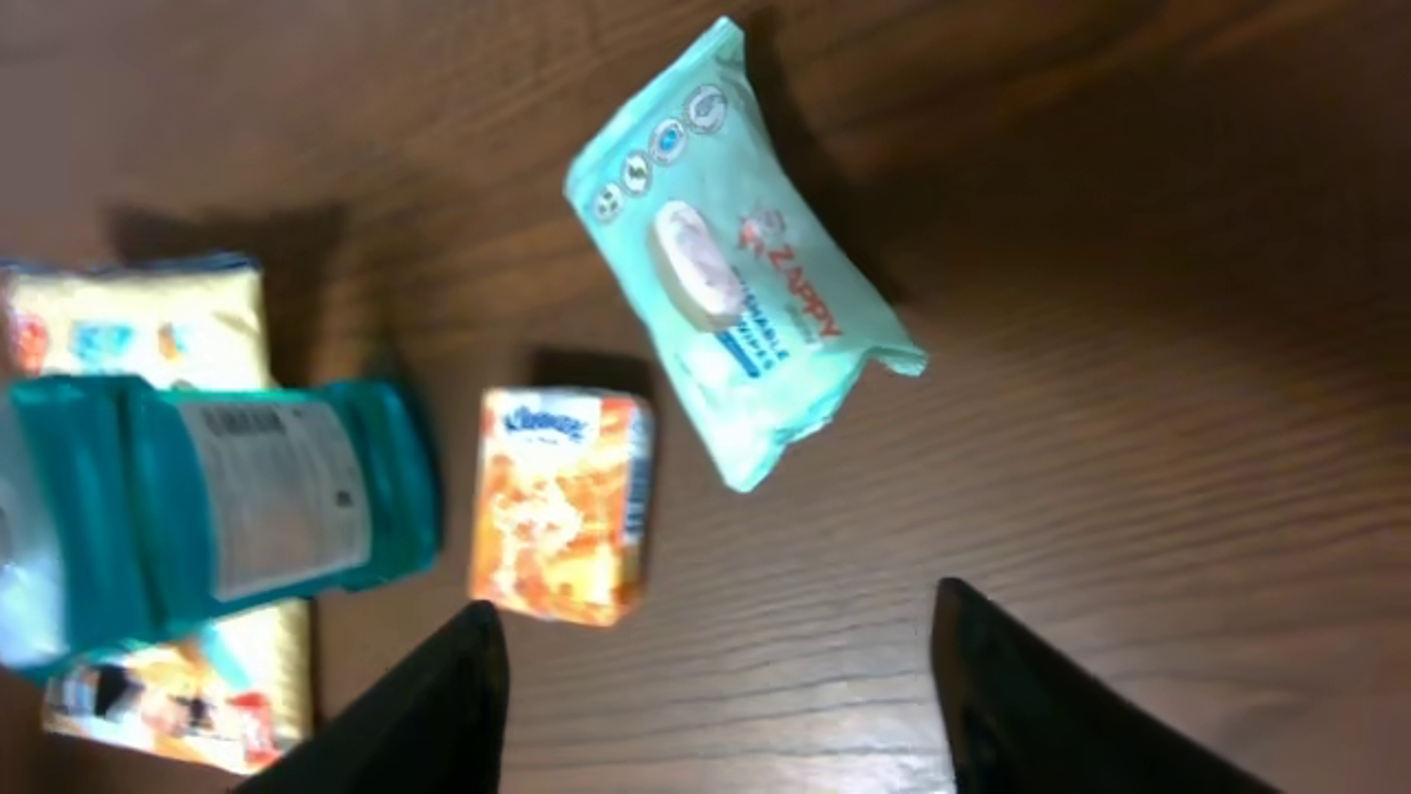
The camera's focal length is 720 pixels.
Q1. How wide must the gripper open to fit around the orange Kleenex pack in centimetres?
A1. about 5.7 cm

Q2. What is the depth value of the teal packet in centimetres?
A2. about 20.2 cm

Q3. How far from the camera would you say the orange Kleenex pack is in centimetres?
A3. about 23.6 cm

